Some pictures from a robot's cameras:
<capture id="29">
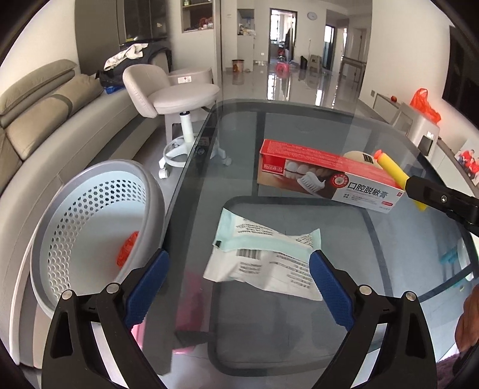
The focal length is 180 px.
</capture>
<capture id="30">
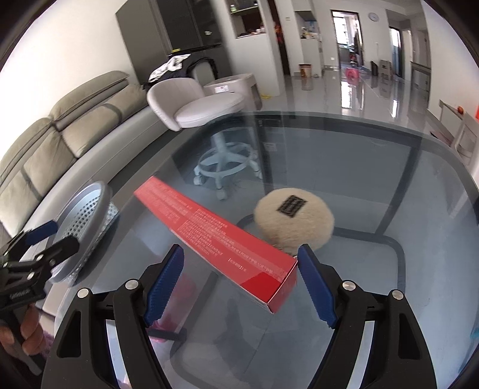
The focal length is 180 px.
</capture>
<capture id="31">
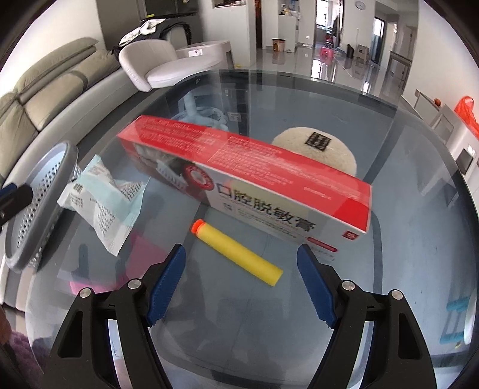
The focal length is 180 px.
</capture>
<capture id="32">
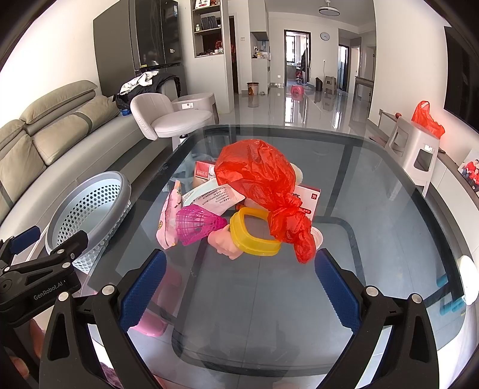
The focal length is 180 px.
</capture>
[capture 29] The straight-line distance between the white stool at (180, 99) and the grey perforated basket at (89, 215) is 0.512 m.
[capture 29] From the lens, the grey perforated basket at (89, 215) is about 0.276 m away.
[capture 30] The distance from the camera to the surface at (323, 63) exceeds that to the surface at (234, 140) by 2.803 m.
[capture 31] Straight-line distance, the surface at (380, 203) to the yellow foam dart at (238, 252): 0.155 m.
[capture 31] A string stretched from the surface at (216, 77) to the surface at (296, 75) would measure 0.191 m.
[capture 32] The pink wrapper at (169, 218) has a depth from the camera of 0.254 m.
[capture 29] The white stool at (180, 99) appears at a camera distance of 0.579 m.
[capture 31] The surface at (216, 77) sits 0.362 m from the camera.
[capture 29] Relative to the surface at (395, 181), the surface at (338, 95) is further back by 2.509 m.
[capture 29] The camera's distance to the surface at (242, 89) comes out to 2.356 m.
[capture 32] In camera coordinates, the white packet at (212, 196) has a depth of 0.251 m.
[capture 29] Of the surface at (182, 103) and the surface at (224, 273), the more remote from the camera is the surface at (182, 103).
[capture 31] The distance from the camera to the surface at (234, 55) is 1.671 m.
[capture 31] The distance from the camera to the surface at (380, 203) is 0.151 m.
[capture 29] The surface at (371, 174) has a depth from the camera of 0.187 m.
